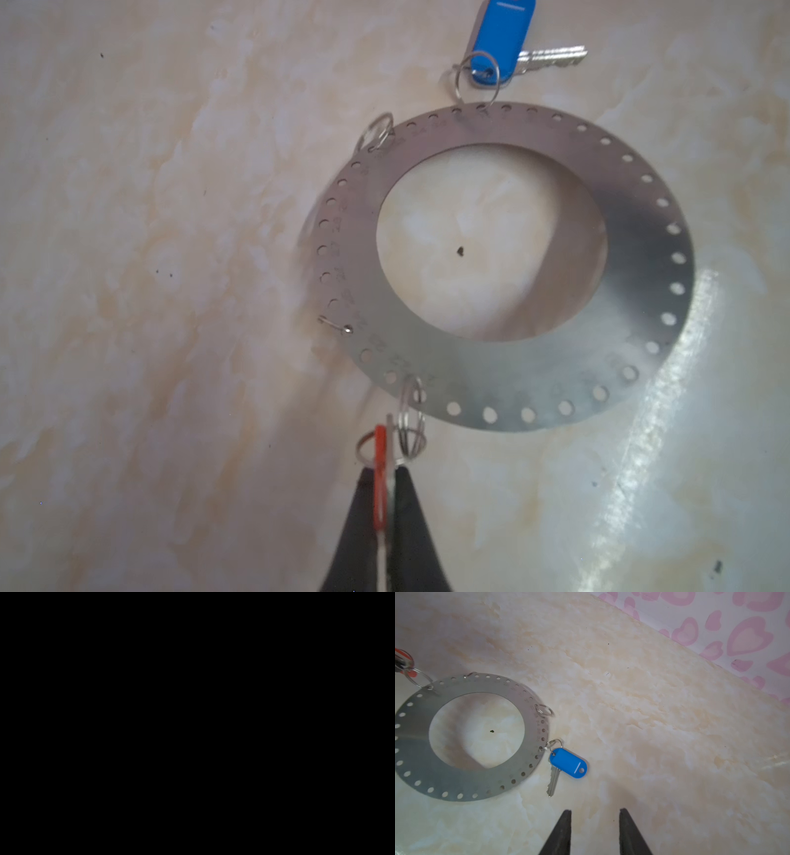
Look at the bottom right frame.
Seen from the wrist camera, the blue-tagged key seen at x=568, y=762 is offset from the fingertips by 2.9 cm to the left.
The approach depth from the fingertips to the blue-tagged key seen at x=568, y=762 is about 8.8 cm.
